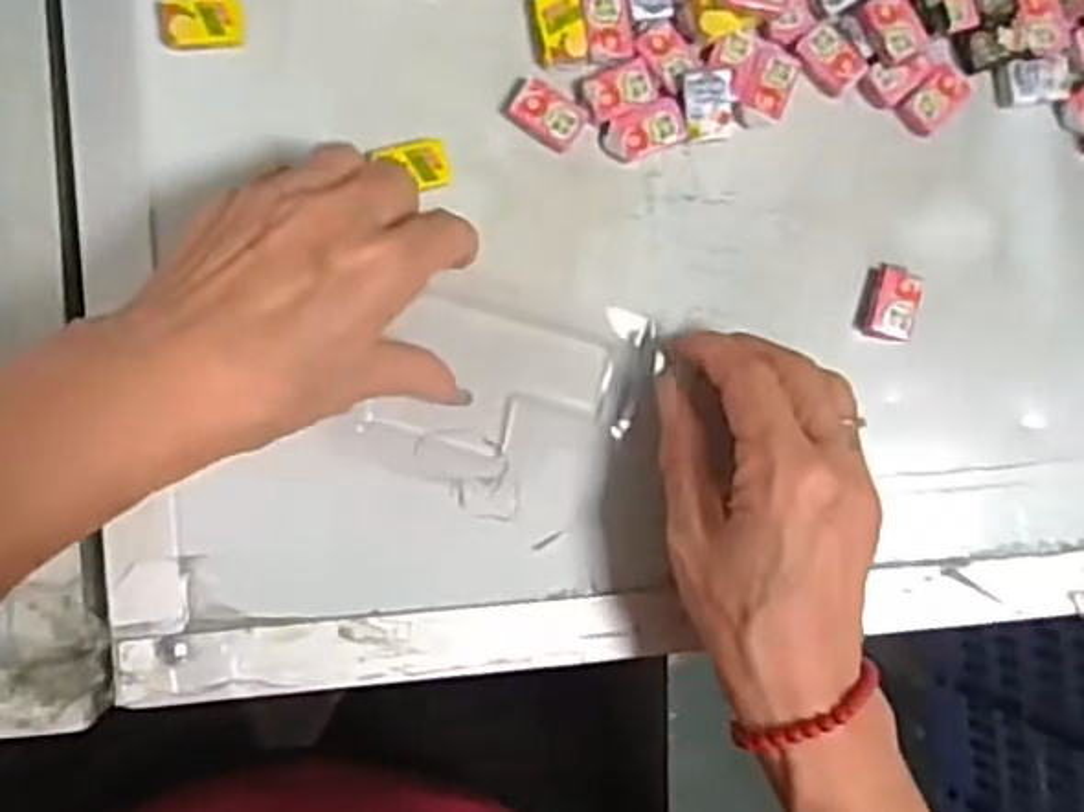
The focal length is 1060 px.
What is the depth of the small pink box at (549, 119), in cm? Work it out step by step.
Edge pixels: (512, 90), (578, 137)
Physical span: about 3.0 cm
Span in the image = sqrt((578 - 512)^2 + (137 - 90)^2) = 81 px
Depth = focal length * physical span / span in the image = 1060 * 3.0 / 81 = 39.3 cm
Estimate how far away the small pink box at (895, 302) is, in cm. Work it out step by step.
Edge pixels: (899, 266), (883, 340)
Physical span: about 2.9 cm
Span in the image = sqrt((899 - 883)^2 + (340 - 266)^2) = 76 px
Depth = focal length * physical span / span in the image = 1060 * 2.9 / 76 = 40.4 cm
